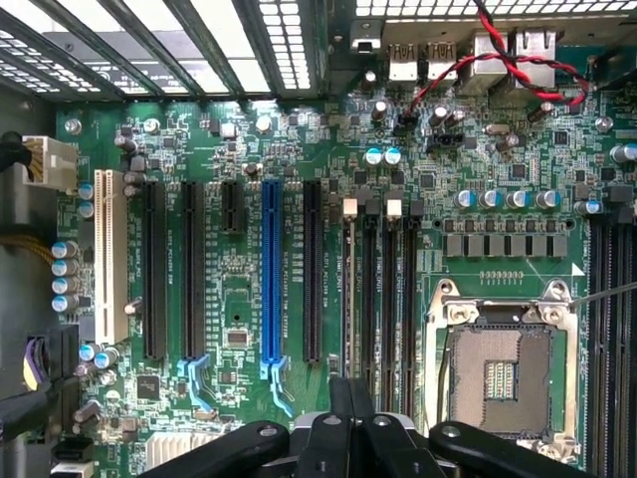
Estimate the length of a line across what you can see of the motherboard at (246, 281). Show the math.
Physical span: about 27.2 cm
Opposite edges: (53, 285), (591, 274)
Apparent span = sqrt((591 - 53)^2 + (285 - 274)^2) = 538 px
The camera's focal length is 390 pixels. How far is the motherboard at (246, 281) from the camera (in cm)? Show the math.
Depth = focal length * physical span / apparent span = 390 * 27.2 / 538 = 19.7 cm
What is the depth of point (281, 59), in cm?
15.6
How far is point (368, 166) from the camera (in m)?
0.20
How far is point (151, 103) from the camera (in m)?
0.20
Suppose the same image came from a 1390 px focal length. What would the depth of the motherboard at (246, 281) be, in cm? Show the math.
Depth = focal length * physical span / apparent span = 1390 * 27.2 / 538 = 70.3 cm
